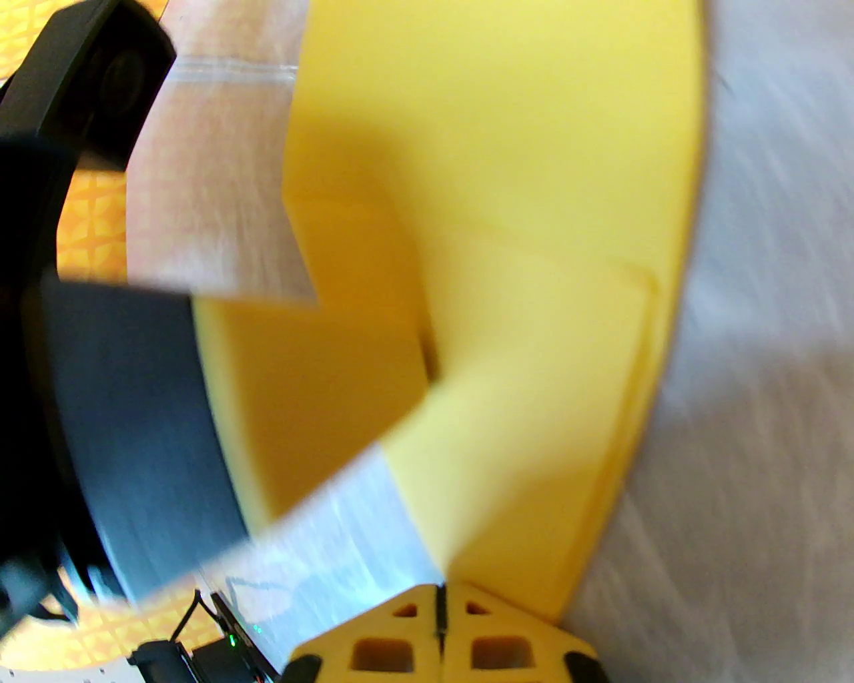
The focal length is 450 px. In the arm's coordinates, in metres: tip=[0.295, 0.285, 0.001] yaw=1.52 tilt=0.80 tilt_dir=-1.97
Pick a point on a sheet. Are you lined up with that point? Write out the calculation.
Sheet: pixel (500, 133)
Going straight down, the gripper lands at: (448, 584)
Error right in the picture ≈ 0.014 m
Error up in the picture ≈ 0.088 m
Picture right, in the arm's axes = (cos(yaw), sin(yaw)) = (cos(1.52), sin(1.52)) = (0.051, 0.999)
Picture up, in the arm's axes = (-sin(yaw), cos(yaw)) = (-0.999, 0.051)
Move = error right · picture right + error up · picture up = 0.014 · (0.051, 0.999) + 0.088 · (-0.999, 0.051) = (-0.087, 0.018) m
Goal = tip + move = (0.295, 0.285) + (-0.087, 0.018) = (0.208, 0.303) m
Distance to move = √((-0.087)² + 0.018²) = 0.089 m
Lined up (within 0.02 m)? 0.089 ≥ 0.02, so no
